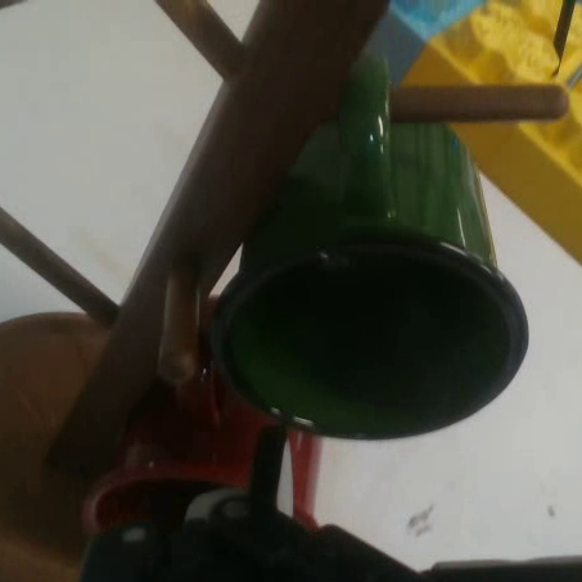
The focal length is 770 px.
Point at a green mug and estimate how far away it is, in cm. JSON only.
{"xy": [369, 320], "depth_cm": 27.6}
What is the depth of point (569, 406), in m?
0.552
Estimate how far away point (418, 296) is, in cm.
27.0
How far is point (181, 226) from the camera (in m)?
0.235
